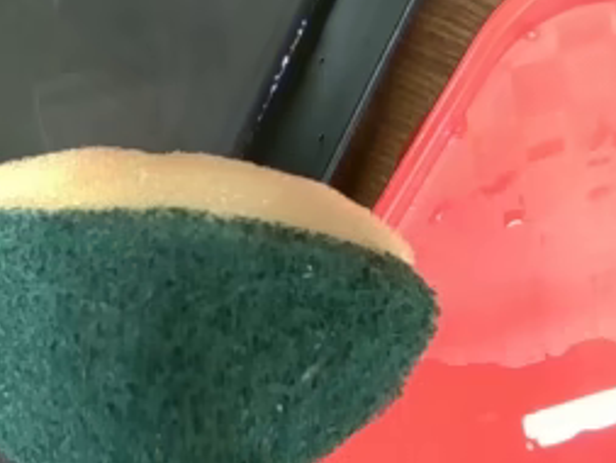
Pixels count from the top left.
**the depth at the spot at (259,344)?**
Somewhere near 2.9 in.

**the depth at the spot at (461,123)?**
Somewhere near 7.7 in.

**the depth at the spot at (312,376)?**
Somewhere near 3.1 in.

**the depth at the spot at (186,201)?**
Somewhere near 2.9 in.

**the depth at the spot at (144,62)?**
Somewhere near 6.7 in.

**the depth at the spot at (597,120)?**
Somewhere near 8.0 in.

